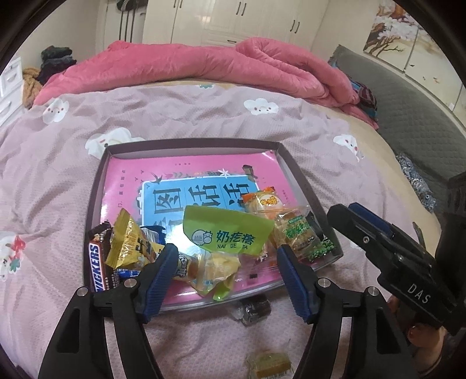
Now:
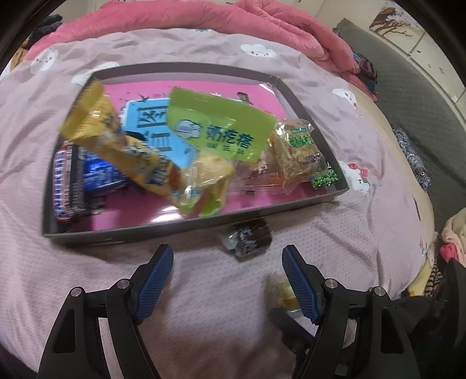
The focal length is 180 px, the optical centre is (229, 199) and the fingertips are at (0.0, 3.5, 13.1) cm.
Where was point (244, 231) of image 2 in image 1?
[249, 306]
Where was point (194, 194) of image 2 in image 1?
[209, 283]
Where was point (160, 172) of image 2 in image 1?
[182, 269]
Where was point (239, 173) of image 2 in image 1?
[244, 263]
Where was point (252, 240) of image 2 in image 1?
[255, 313]
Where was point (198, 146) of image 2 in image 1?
[210, 250]
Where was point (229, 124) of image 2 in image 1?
[234, 228]
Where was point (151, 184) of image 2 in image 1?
[175, 276]
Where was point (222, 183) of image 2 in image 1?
[230, 277]
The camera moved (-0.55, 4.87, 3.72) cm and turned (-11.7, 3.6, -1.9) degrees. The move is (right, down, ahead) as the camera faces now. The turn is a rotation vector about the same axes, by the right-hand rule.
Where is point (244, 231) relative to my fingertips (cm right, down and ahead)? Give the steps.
Same point in image 1: (249, 306)
Lens distortion: too large to triangulate
Depth ≈ 13.9 cm
Right of the camera = (x − centre x) × depth ÷ focal length = (244 − 229) × 13.9 ÷ 180 = 1.2 cm
Down from the camera = (y − centre y) × depth ÷ focal length = (231 − 199) × 13.9 ÷ 180 = 2.5 cm
Offset = (right, down, depth) − fingertips = (1.2, 2.5, 13.9) − (0.0, 3.5, 13.1) = (1.2, -1.0, 0.8) cm
Is that point where the fingertips would close? maybe
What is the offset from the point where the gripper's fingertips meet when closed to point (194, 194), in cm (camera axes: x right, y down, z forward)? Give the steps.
Same point in image 1: (209, 283)
Lens distortion: too large to triangulate
Depth ≈ 12.6 cm
Right of the camera = (x − centre x) × depth ÷ focal length = (194 − 229) × 12.6 ÷ 180 = -2.5 cm
Down from the camera = (y − centre y) × depth ÷ focal length = (194 − 199) × 12.6 ÷ 180 = -0.3 cm
Offset = (right, down, depth) − fingertips = (-2.5, -0.3, 12.6) − (0.0, 3.5, 13.1) = (-2.5, -3.8, -0.5) cm
Is that point where the fingertips would close? no
